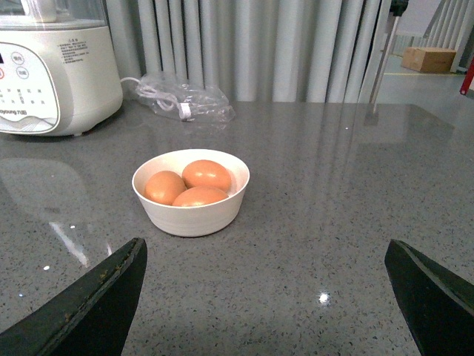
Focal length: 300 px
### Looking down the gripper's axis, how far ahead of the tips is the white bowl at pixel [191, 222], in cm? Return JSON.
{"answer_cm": 13.9}

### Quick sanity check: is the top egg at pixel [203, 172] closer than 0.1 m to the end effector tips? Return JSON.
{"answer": false}

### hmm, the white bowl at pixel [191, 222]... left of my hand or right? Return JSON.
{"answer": "left"}

